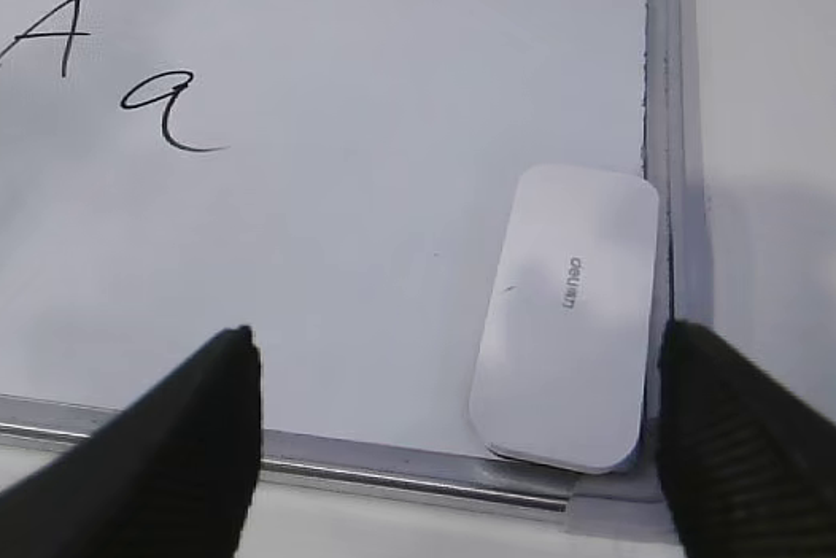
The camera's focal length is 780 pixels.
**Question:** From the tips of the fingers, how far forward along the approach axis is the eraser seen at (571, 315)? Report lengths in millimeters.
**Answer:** Close to 159 millimeters.

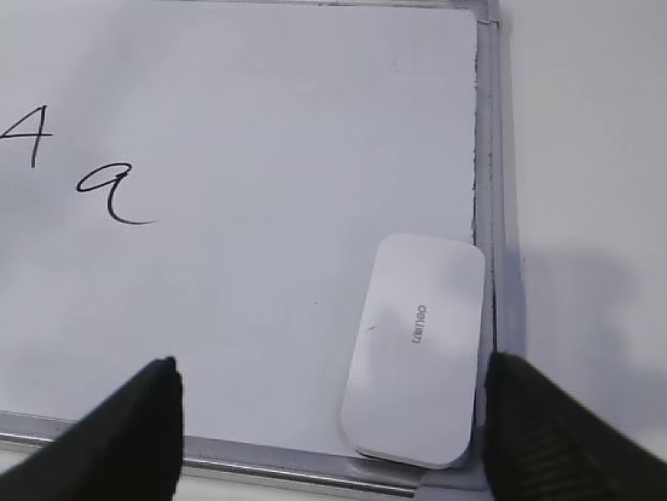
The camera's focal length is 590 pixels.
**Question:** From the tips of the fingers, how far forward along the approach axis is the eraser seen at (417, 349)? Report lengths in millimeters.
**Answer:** Close to 159 millimeters.

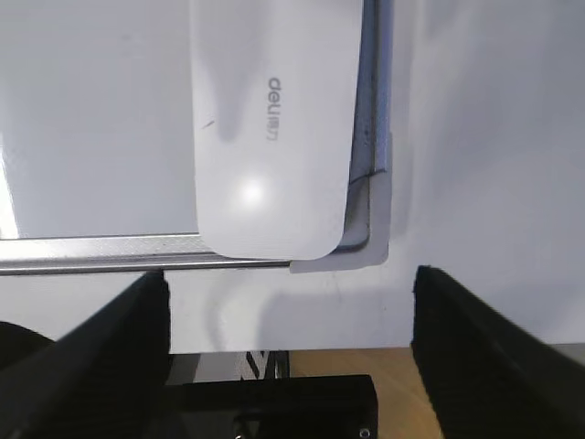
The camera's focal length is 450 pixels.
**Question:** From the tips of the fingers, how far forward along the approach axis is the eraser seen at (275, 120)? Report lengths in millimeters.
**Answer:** Close to 72 millimeters.

